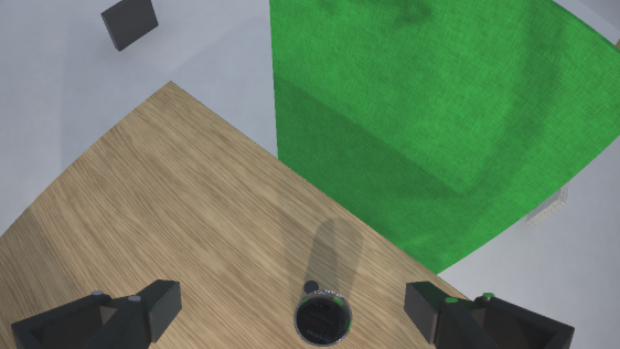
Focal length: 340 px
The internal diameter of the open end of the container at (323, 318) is 2.6 inches.
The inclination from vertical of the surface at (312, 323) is 90 deg.
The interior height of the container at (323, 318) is 3.3 inches.
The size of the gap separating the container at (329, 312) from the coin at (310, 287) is 0.4 inches.
